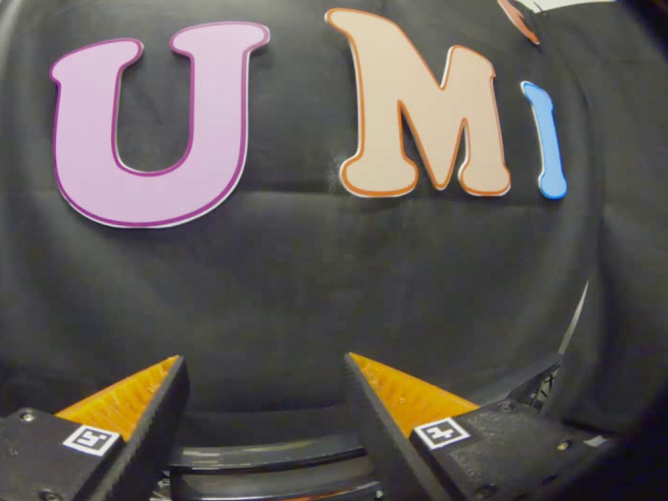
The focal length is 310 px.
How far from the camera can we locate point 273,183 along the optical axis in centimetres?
33.8

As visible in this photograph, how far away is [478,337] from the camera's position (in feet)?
1.57

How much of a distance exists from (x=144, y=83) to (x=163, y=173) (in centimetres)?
14.3

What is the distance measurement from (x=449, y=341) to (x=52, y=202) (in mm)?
613

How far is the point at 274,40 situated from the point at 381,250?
1.125ft

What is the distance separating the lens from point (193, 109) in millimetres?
296

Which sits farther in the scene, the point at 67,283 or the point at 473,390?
the point at 473,390

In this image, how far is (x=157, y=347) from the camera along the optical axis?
330 millimetres

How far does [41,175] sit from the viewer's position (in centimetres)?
25.5

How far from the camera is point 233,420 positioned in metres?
0.37

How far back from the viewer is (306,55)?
1.062ft

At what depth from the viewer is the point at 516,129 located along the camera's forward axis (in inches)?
17.93

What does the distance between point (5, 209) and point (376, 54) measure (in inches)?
22.71

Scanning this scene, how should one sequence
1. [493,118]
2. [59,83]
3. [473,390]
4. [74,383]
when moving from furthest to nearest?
[473,390] > [493,118] > [74,383] > [59,83]

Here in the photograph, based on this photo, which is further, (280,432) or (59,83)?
(280,432)

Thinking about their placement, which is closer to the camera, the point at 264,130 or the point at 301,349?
the point at 264,130

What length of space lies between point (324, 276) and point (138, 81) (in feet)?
1.21

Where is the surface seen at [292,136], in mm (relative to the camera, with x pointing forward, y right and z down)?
(335, -43, -151)

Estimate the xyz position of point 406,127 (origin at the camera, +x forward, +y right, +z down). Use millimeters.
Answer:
(367, 101, -178)

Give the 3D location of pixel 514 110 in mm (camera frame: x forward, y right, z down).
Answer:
(452, 358, -283)

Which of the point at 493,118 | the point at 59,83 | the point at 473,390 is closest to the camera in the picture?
the point at 59,83

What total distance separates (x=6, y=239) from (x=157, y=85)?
330mm

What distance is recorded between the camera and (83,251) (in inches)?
11.34
